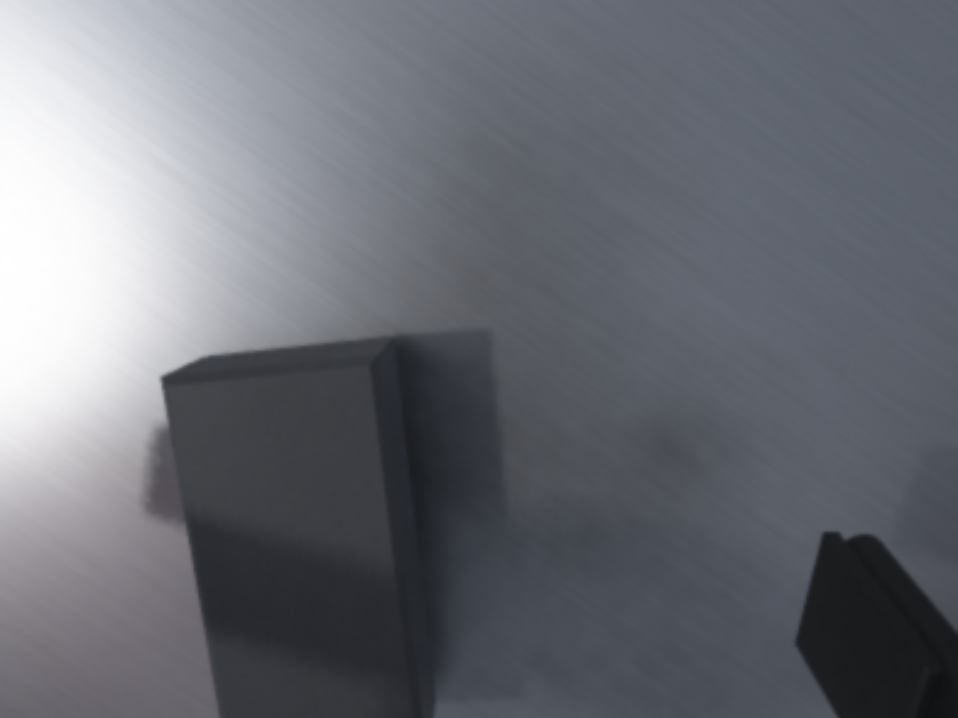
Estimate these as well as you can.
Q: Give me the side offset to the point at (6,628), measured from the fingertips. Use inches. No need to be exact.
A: left 2 inches
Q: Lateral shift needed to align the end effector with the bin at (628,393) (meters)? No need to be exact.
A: right 0.04 meters
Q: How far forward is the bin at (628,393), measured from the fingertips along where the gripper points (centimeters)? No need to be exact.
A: about 4 centimeters
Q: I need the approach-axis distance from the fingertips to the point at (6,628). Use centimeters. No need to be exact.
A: about 3 centimeters
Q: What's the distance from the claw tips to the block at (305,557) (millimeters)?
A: about 17 millimeters
